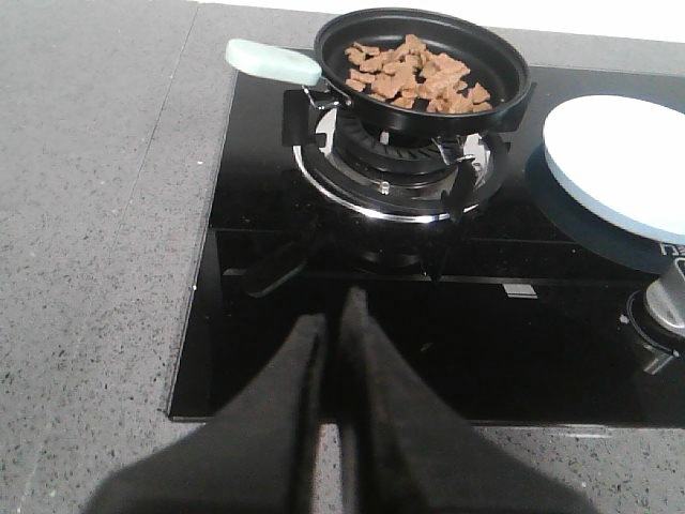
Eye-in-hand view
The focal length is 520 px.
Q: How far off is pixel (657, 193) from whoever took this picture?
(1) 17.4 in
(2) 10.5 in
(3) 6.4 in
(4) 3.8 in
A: (1) 17.4 in
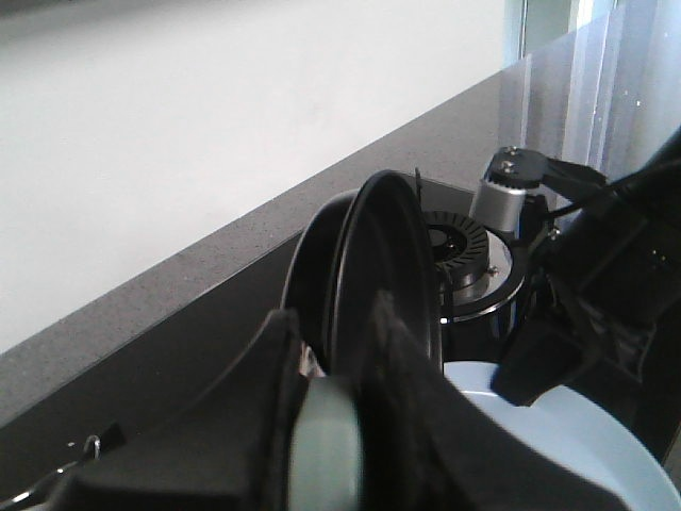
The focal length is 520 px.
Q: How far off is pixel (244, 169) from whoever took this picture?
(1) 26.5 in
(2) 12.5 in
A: (1) 26.5 in
